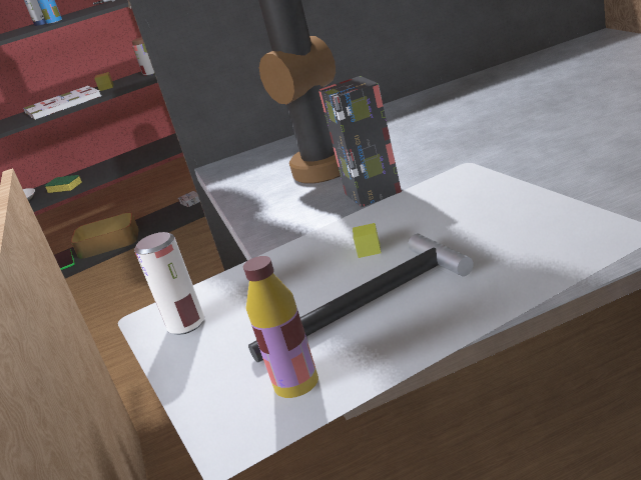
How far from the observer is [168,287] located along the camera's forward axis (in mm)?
972

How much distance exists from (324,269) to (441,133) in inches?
19.98

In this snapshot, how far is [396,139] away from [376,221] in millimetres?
359

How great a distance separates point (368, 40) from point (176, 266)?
0.87 meters

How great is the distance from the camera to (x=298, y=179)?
1388mm

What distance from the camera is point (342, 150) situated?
1212 millimetres

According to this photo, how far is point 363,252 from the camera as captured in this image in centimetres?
107.2

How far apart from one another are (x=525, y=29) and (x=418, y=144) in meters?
0.55

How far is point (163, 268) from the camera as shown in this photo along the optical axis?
0.96m

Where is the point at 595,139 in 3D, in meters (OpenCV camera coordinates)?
(0.468, -0.172, 1.242)

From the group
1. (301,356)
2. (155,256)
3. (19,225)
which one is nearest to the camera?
(301,356)

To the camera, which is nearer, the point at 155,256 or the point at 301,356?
the point at 301,356

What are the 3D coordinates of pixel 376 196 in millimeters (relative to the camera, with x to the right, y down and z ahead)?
(93, -73, 1231)

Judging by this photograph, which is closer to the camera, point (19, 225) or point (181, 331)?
point (181, 331)

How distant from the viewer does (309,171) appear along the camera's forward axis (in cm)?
136.2

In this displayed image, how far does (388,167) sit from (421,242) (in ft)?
0.78

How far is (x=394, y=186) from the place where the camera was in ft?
4.05

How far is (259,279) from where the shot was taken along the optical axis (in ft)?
2.53

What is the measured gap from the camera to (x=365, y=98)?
45.77 inches

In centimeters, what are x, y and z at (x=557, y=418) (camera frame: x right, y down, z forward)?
(49.5, 37.4, 152.7)

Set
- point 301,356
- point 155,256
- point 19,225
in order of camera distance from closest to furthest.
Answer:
1. point 301,356
2. point 155,256
3. point 19,225

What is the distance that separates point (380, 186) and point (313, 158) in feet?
0.64
